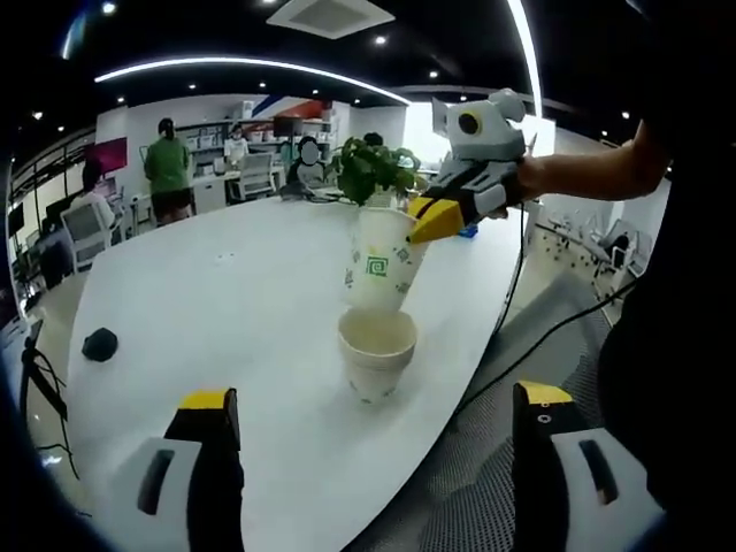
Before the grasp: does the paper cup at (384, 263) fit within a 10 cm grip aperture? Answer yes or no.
Yes.
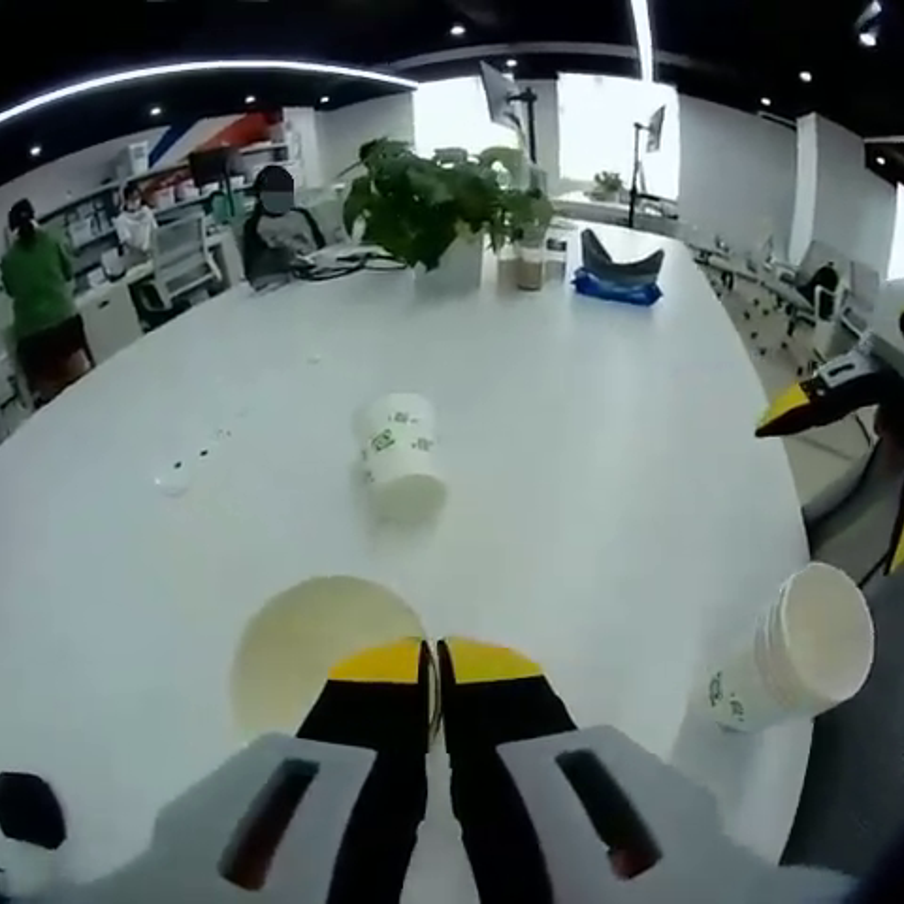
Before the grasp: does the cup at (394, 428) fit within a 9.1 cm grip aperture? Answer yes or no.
Yes.
